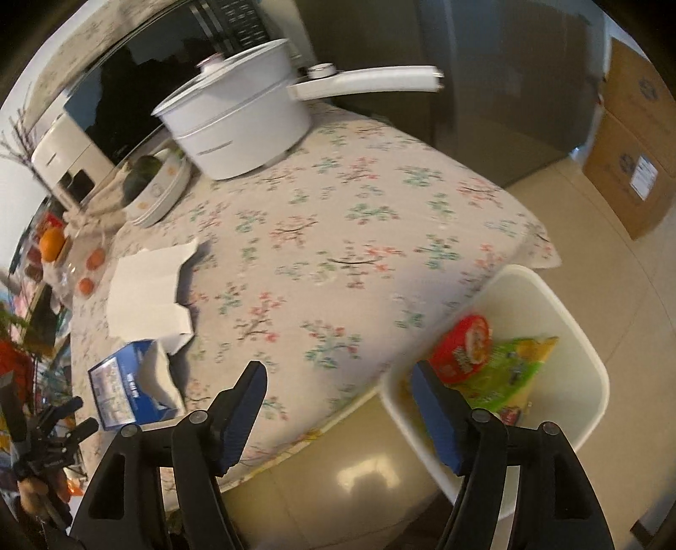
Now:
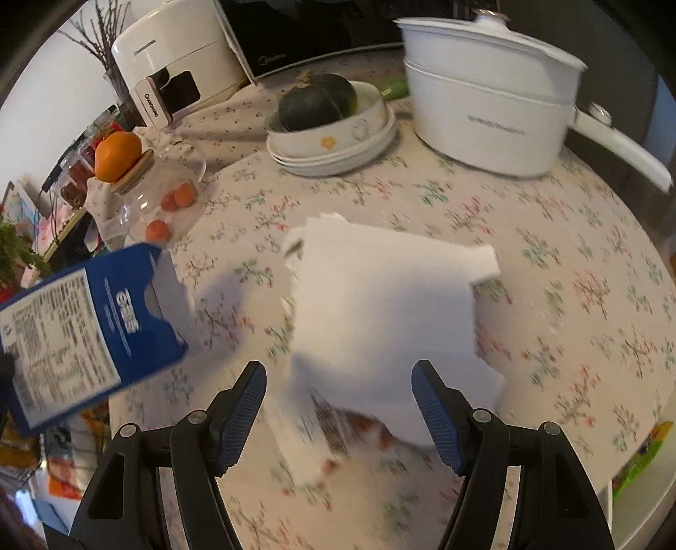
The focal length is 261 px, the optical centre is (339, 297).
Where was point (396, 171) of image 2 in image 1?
[187, 204]
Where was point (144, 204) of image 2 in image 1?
[73, 269]
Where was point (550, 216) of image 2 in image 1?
[275, 187]
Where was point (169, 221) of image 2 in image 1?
[93, 276]
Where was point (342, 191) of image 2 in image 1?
[159, 230]
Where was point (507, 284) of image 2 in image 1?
[217, 254]
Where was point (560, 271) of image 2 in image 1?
[262, 228]
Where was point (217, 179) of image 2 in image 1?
[114, 241]
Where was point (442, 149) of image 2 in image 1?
[209, 176]
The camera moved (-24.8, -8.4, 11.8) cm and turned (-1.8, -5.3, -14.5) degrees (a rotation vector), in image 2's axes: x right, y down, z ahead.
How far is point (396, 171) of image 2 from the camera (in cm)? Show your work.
Same point in image 1: (187, 204)
Lens distortion: too large to triangulate
Depth by eye ~ 27.3 cm
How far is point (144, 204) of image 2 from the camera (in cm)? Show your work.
Same point in image 1: (73, 269)
Lens distortion: too large to triangulate
Depth by eye ~ 26.8 cm
